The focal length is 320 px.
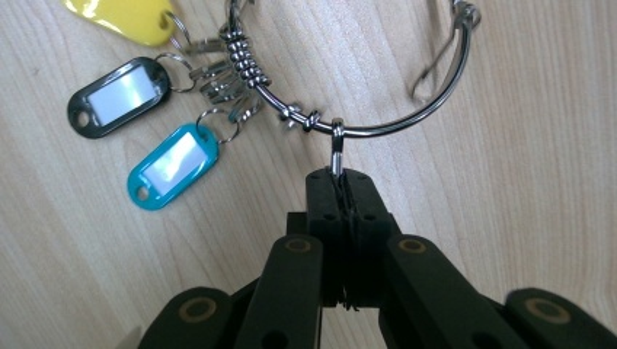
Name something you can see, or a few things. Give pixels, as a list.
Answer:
- key ring (379, 130)

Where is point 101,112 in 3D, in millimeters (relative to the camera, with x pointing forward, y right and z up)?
(133, -88, 26)

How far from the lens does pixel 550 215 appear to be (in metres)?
0.15

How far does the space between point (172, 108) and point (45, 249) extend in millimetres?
93

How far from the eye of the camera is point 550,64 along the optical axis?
0.449 ft

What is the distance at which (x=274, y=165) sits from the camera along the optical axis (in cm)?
14.4

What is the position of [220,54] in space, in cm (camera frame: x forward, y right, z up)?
(13.2, -3.7, 5.0)

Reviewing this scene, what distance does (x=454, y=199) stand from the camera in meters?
0.15

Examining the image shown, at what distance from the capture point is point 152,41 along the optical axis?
12.8 centimetres

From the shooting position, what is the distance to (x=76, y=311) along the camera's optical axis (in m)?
0.16

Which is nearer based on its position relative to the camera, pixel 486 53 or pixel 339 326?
pixel 486 53

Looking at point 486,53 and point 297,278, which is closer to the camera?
point 297,278

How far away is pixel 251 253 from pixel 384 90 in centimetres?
9.8

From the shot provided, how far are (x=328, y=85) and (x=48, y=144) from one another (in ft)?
0.41

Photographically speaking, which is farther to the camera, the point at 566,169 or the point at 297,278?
the point at 566,169

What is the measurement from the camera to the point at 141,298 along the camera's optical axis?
6.15 inches

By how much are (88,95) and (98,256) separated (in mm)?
75

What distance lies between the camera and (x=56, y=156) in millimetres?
139
